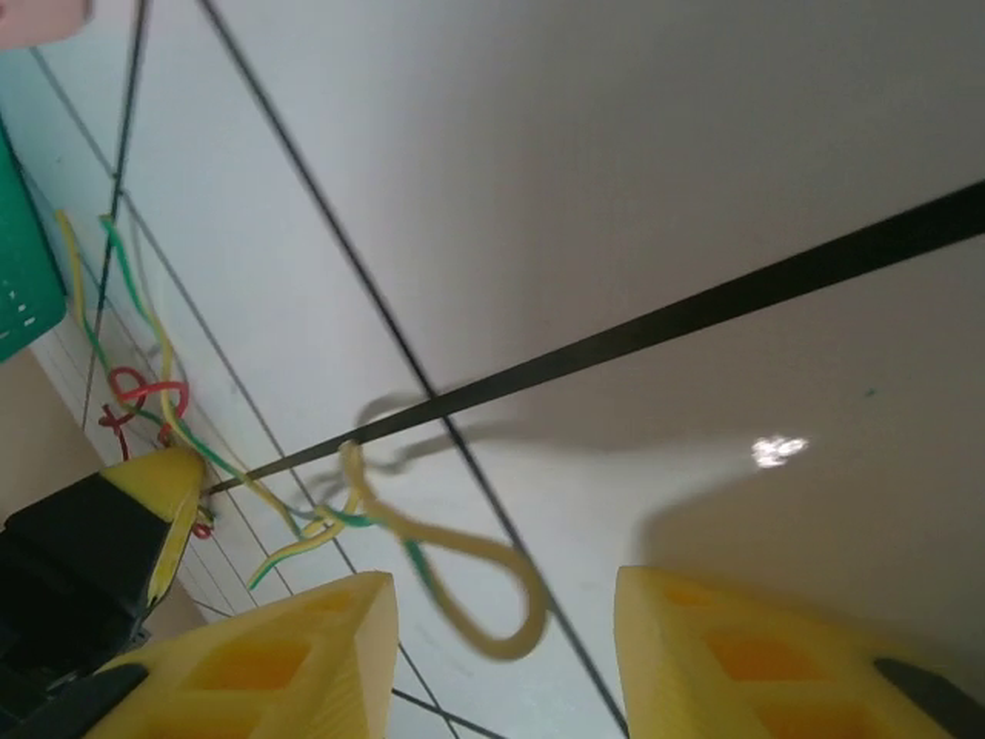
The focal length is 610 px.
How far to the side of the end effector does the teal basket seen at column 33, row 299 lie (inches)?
left by 9.1 in
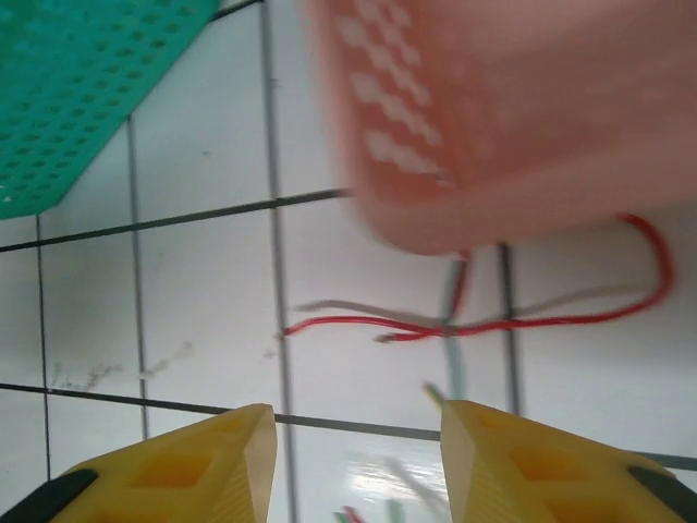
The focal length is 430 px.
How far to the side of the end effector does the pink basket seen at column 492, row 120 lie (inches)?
right by 1.9 in
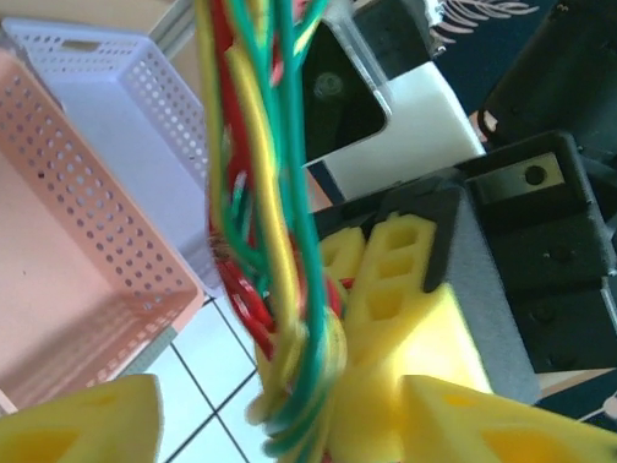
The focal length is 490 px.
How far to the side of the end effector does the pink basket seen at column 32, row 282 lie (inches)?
left by 8.2 in
